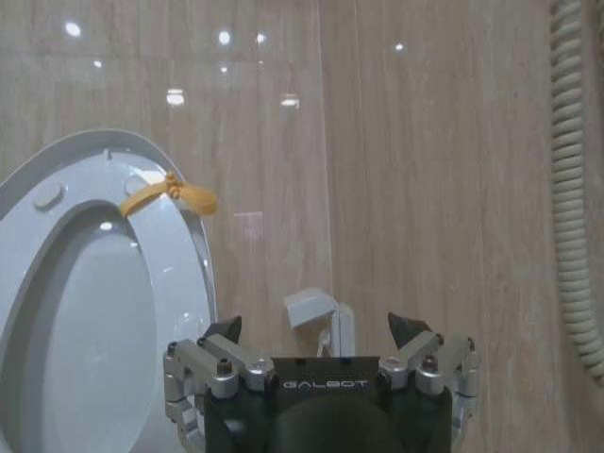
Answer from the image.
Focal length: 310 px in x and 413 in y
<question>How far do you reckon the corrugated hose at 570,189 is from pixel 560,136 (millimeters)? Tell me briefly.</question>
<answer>My estimate is 38mm.</answer>
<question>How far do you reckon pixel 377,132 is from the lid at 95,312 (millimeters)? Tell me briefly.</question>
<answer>My estimate is 558mm.</answer>
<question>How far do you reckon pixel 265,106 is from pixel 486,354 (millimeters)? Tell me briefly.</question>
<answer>My estimate is 703mm.</answer>
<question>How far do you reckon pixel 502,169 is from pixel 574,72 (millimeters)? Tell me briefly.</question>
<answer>My estimate is 91mm.</answer>
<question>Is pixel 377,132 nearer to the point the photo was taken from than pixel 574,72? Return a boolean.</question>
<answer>False</answer>
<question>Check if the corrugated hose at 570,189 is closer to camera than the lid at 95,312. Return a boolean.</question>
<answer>True</answer>
